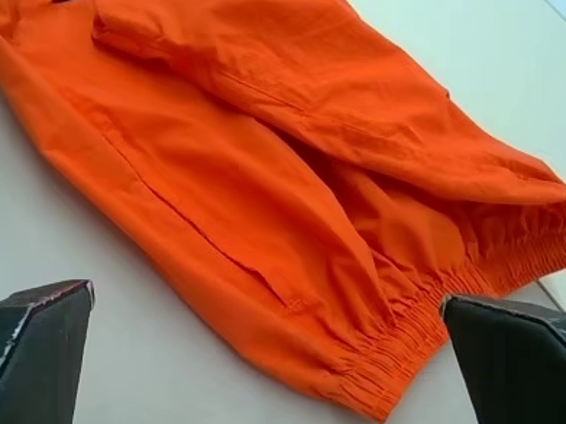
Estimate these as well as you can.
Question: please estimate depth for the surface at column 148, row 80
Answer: approximately 31.8 cm

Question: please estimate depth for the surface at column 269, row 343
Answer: approximately 25.2 cm

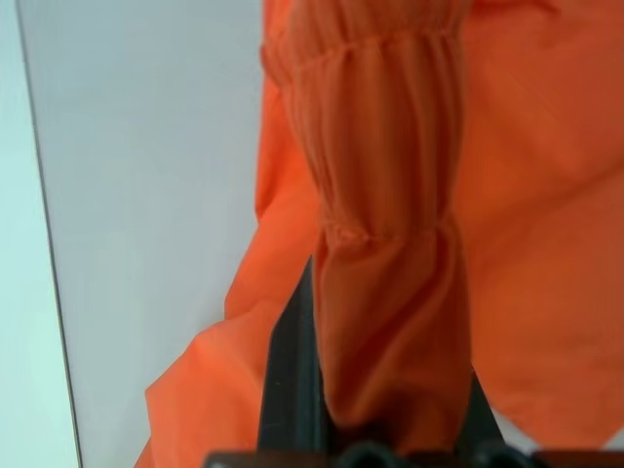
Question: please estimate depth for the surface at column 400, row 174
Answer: approximately 6.9 cm

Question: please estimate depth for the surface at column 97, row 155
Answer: approximately 29.7 cm

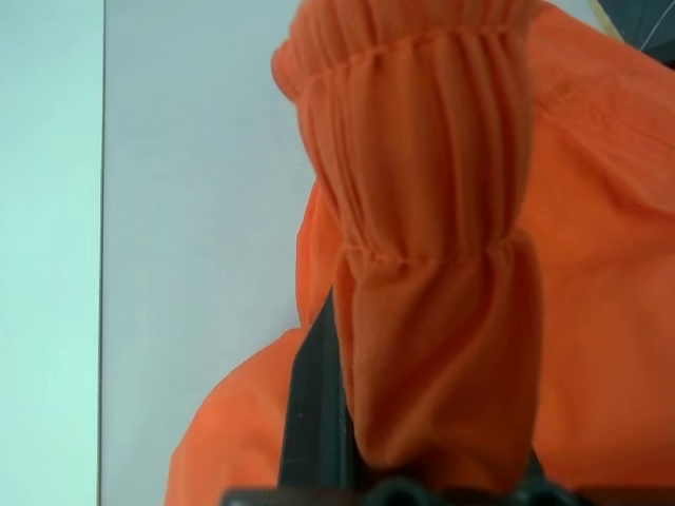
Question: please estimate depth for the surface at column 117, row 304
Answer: approximately 29.8 cm

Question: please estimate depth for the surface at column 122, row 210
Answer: approximately 32.3 cm

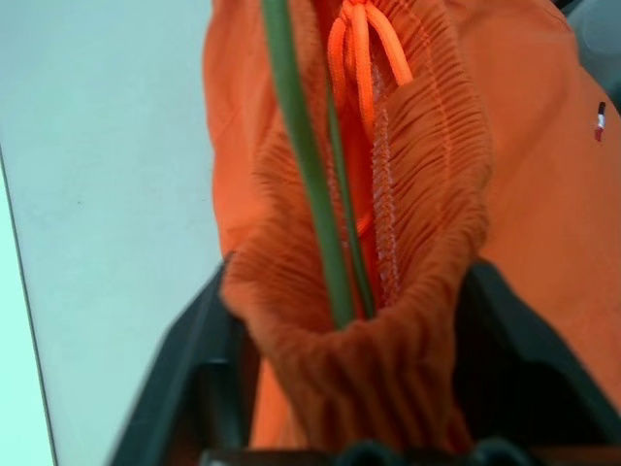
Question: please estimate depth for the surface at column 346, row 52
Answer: approximately 10.2 cm

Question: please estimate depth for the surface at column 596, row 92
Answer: approximately 20.2 cm

